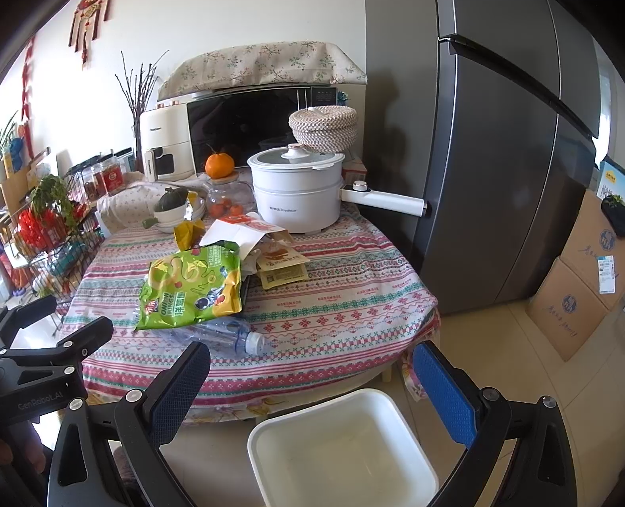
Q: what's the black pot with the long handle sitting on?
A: The pot is white; it's on the table.
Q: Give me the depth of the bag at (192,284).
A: 34.9 cm
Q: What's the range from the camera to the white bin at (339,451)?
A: 35.8 cm
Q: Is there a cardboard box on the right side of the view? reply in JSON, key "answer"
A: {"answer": "yes"}
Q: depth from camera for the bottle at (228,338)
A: 31.9 cm
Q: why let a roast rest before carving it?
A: Resting lets the juices redistribute so less runs out when you cut it.
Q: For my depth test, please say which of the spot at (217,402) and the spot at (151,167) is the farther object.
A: the spot at (151,167)
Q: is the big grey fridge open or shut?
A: The fridge doors are shut.
